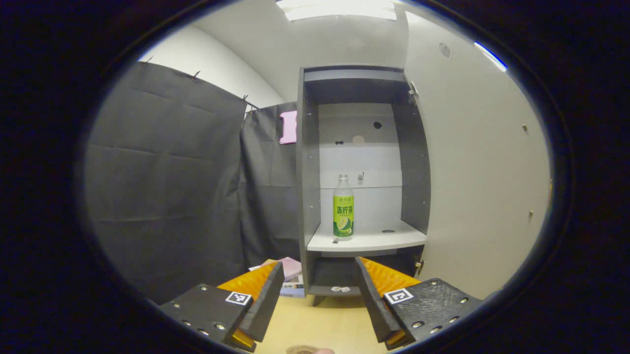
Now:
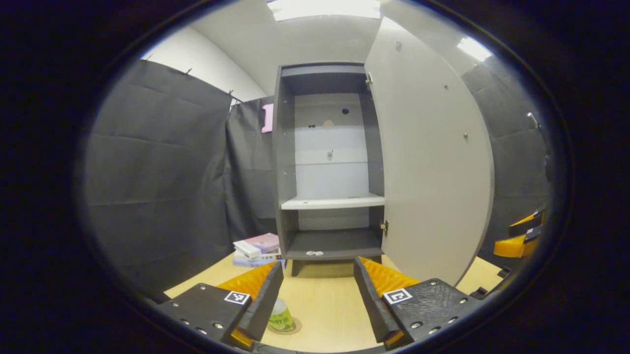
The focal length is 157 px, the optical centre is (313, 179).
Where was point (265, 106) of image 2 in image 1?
[283, 114]
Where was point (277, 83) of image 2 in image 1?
[300, 90]
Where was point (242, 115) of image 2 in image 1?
[258, 123]
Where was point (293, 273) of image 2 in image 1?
[314, 304]
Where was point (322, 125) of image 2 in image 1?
[351, 142]
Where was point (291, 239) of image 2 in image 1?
[314, 271]
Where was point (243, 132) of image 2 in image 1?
[260, 142]
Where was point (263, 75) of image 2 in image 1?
[279, 79]
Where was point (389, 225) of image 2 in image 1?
[424, 265]
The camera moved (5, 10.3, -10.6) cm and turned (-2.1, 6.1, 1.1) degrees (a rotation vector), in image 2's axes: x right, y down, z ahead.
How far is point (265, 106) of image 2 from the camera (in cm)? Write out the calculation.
Same point in image 1: (283, 114)
Lens distortion: too large to triangulate
Estimated depth ≈ 127.0 cm
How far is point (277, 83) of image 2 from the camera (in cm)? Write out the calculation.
Same point in image 1: (300, 90)
Lens distortion: too large to triangulate
Estimated depth ≈ 50.8 cm
